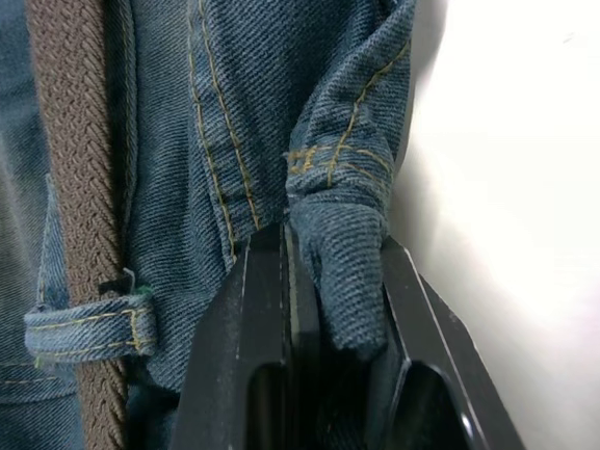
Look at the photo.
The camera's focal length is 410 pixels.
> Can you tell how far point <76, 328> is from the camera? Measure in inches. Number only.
3.2
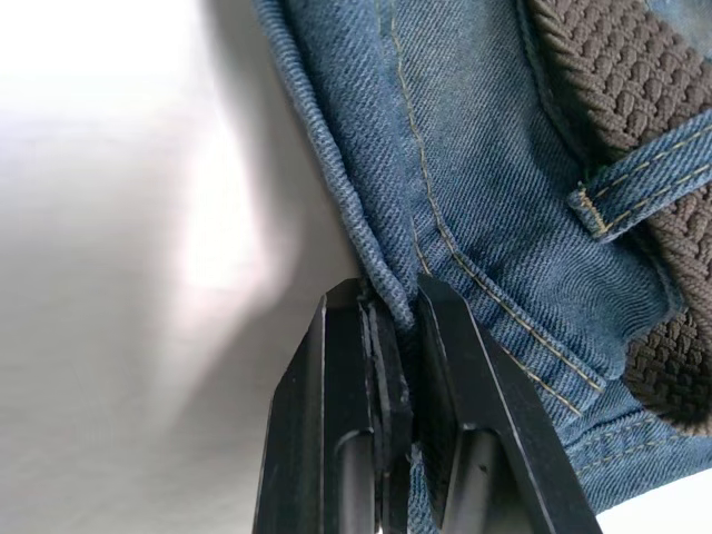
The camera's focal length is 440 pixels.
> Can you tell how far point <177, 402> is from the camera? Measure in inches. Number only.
3.3
